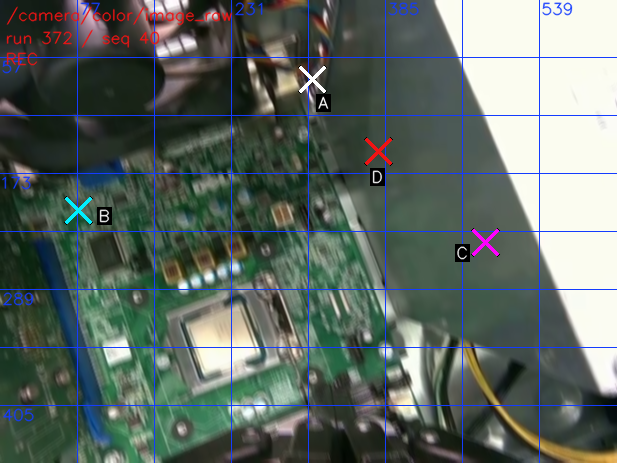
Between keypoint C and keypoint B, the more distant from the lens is keypoint B.
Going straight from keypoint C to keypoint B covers two hundred ten millimetres.
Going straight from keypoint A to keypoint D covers eighty-three millimetres.
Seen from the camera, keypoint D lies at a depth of one hundred fifty-four millimetres.
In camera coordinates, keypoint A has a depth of two hundred thirteen millimetres.
